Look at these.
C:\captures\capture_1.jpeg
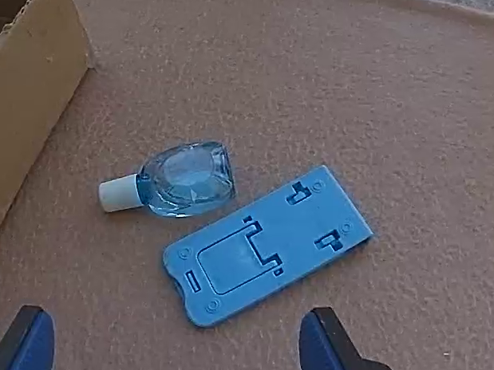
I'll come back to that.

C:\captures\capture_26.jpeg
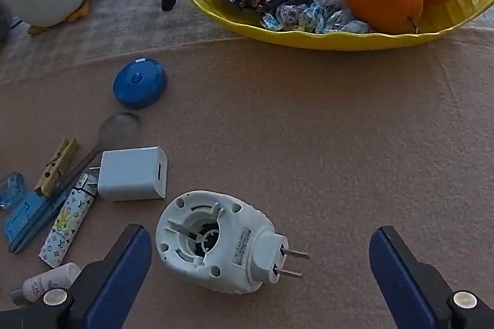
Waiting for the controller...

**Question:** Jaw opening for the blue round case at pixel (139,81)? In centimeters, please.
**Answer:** Around 5 cm.

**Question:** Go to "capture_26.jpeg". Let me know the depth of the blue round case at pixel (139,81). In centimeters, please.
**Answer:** Around 28 cm.

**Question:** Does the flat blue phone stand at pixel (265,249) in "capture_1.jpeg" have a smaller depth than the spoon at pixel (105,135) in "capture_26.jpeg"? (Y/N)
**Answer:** Y.

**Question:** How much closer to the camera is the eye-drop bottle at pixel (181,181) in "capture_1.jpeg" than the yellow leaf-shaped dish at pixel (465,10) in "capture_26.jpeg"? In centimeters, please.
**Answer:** 6 cm.

